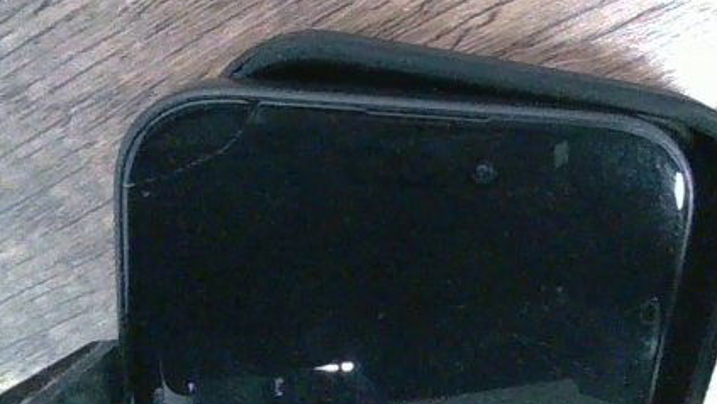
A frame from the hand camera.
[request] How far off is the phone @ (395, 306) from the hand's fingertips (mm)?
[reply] 16 mm
